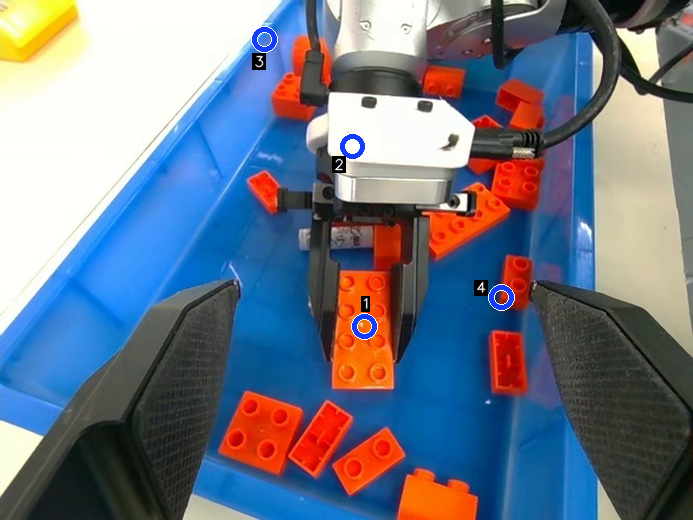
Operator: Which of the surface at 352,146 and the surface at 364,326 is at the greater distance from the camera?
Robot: the surface at 364,326
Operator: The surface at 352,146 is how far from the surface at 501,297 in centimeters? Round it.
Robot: 13 cm
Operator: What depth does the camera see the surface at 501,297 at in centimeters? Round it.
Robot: 23 cm
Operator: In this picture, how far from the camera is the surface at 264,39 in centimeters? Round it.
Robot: 30 cm
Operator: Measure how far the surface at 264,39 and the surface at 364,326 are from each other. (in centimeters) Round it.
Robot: 22 cm
